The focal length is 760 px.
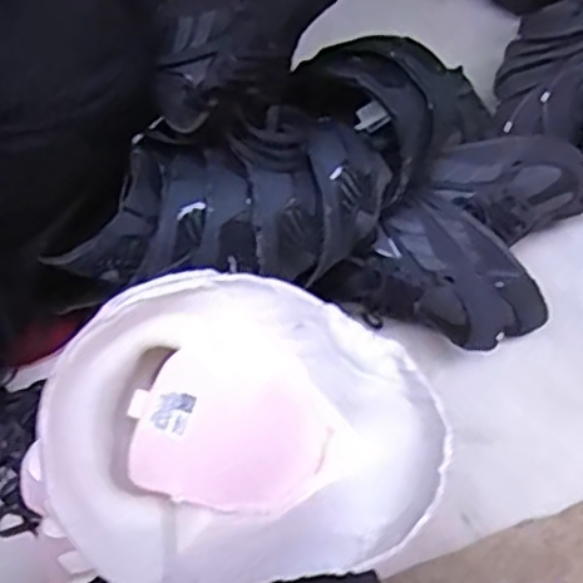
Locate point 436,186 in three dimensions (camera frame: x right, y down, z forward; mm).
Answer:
(153, -111, 798)

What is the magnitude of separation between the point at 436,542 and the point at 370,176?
0.36 metres

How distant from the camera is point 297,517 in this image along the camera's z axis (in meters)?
0.35

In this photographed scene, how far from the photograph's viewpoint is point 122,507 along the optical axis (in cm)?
39.3

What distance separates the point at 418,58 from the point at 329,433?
487 mm

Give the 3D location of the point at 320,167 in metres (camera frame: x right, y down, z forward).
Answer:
(0.025, -0.108, 0.660)

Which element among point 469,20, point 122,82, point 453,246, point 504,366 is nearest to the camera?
point 122,82

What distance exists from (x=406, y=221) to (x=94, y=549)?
500 millimetres

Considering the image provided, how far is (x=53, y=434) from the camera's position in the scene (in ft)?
1.20

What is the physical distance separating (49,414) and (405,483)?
0.17 metres

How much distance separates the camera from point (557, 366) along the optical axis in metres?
0.84

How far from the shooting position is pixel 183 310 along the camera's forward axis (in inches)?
15.82

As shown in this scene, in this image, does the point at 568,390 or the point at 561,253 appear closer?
the point at 568,390

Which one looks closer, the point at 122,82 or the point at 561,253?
the point at 122,82

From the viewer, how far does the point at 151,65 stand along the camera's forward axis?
651mm

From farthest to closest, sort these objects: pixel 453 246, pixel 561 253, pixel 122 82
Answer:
1. pixel 561 253
2. pixel 453 246
3. pixel 122 82

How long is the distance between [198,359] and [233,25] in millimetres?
323

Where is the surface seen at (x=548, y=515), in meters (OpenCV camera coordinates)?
(0.254, 0.221, 0.740)

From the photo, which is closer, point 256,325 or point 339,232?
point 256,325

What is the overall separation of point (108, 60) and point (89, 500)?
15.47 inches

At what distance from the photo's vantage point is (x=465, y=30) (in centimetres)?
118.3

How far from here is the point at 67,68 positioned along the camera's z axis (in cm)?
63.5

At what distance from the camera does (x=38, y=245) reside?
70.8 cm
